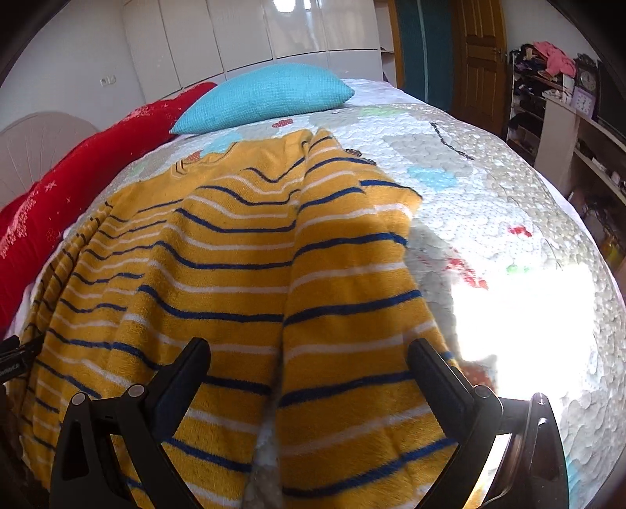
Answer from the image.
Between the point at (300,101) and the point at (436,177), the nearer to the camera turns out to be the point at (436,177).
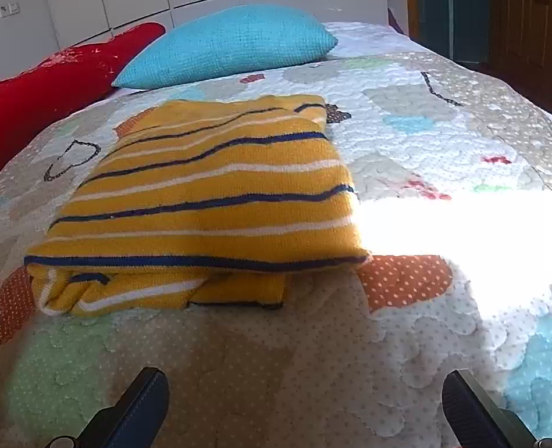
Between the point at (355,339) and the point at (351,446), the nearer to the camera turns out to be the point at (351,446).
